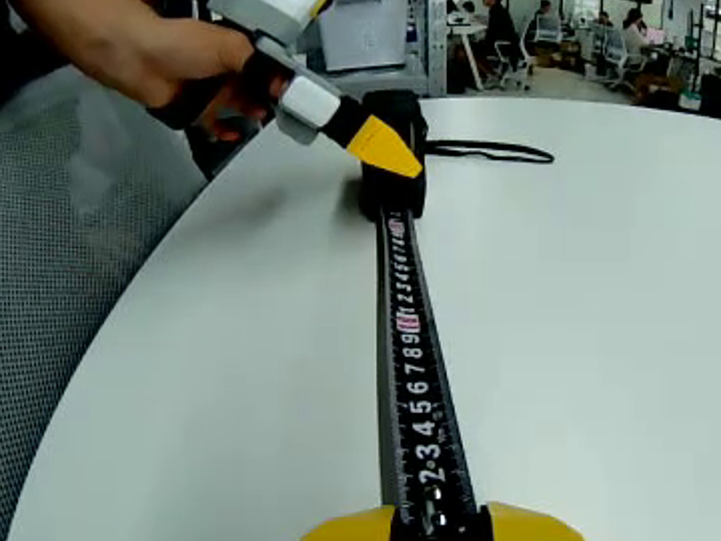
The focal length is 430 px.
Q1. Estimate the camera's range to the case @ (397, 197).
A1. 28.8cm

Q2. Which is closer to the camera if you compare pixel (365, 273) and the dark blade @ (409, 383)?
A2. the dark blade @ (409, 383)

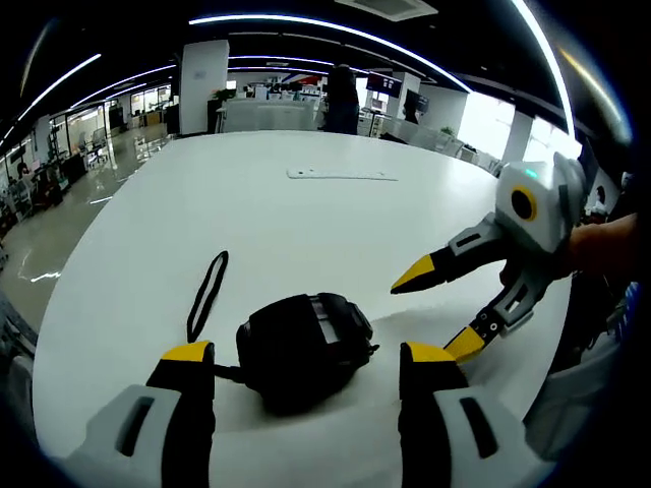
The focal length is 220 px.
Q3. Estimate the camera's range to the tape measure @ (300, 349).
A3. 9.5cm

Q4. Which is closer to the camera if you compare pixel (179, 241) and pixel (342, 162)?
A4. pixel (179, 241)

